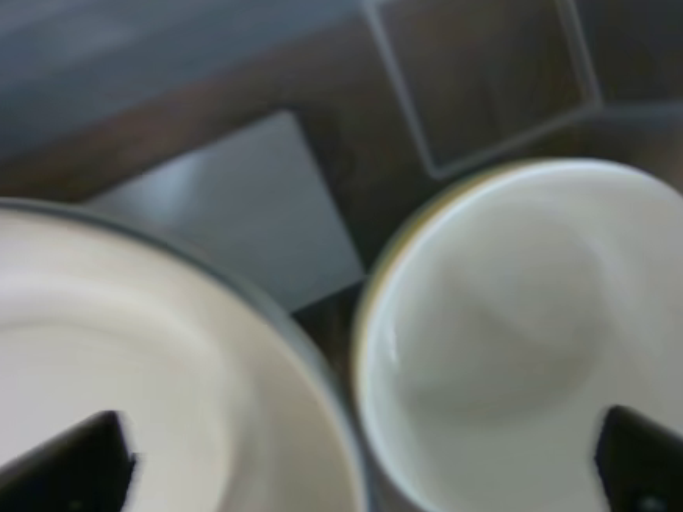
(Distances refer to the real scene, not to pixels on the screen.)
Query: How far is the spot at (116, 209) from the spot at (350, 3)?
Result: 4.5 inches
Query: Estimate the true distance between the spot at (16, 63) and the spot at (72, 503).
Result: 6.3 inches
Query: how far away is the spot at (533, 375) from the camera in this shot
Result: 7.6 inches
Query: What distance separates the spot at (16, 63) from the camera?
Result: 7.0 inches
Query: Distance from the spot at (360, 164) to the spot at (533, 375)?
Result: 4.2 inches
